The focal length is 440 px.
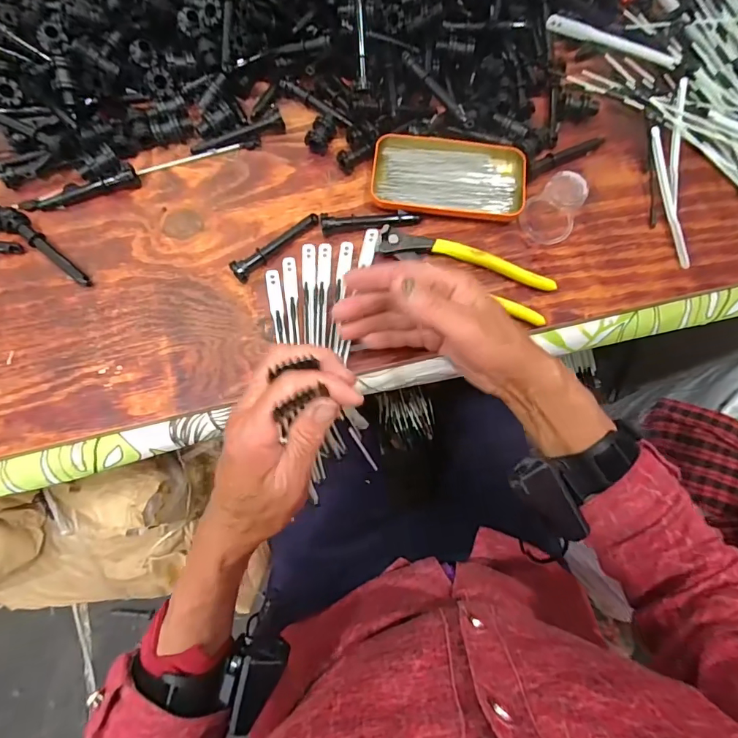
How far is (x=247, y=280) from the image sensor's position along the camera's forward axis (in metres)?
0.408

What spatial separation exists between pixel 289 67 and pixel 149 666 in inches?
20.61

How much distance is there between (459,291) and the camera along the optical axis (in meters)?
0.322

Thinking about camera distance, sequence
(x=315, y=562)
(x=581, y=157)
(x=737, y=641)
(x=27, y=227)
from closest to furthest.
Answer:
(x=737, y=641) < (x=27, y=227) < (x=581, y=157) < (x=315, y=562)

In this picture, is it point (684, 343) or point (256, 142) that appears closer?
point (256, 142)

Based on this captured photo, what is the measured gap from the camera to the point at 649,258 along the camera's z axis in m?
0.424

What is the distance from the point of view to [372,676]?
251 millimetres

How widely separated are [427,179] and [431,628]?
15.27 inches

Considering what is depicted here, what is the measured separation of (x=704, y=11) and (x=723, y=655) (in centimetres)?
59.2

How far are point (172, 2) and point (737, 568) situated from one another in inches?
26.22

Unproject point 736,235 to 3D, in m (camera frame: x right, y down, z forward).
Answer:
(0.358, -0.130, 0.432)

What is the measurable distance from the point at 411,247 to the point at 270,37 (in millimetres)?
253

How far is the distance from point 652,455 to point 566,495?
0.071m

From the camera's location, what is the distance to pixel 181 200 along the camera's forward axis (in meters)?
0.429

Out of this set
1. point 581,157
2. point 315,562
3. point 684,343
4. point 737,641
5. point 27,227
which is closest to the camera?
point 737,641

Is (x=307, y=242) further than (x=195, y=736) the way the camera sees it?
Yes

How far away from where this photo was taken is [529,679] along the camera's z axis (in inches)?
9.24

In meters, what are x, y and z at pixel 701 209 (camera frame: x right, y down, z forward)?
(0.326, -0.156, 0.434)

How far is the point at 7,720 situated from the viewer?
3.030ft

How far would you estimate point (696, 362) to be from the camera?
2.949ft

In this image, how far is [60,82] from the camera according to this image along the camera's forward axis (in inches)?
15.67

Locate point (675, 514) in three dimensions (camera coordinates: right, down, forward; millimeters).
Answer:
(211, 100, 305)

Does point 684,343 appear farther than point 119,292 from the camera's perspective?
Yes
